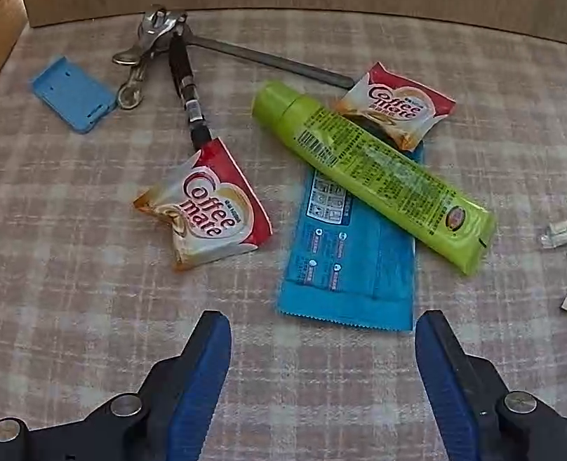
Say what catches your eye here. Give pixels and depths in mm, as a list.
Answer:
- blue packet [351, 257]: 216 mm
- checked tablecloth [64, 326]: 205 mm
- green tube [372, 171]: 227 mm

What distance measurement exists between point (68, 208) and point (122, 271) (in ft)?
0.185

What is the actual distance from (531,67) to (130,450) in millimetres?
355

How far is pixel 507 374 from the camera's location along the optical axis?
19.2 cm

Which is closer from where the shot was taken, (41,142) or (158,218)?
(158,218)

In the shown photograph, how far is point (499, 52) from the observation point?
0.290 m

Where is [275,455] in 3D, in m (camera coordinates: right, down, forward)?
(-0.006, 0.104, 0.180)

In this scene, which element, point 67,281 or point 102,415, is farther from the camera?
point 67,281

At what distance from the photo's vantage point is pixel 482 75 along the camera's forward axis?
27.7 cm

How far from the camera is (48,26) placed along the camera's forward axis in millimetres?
307

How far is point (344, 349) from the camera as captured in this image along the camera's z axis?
20.1cm

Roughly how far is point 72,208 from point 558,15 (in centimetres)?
39.7

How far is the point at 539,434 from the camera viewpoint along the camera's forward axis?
0.205ft

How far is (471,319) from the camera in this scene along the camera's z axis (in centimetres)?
20.5

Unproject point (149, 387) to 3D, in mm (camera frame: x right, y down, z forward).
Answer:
(-30, 34, 86)

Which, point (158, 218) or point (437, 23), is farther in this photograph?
point (437, 23)

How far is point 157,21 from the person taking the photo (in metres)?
0.267

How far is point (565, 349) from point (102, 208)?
273mm
